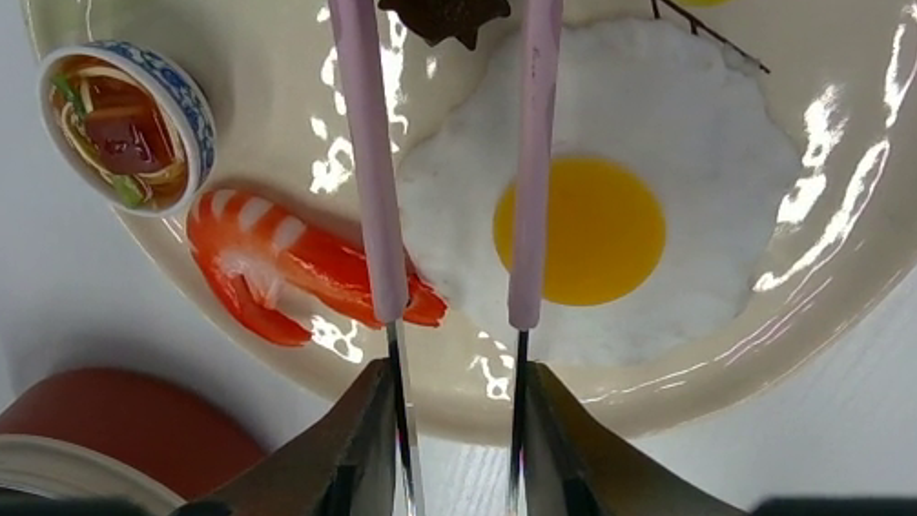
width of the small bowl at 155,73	4.1 cm
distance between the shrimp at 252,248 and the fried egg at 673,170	10.5 cm
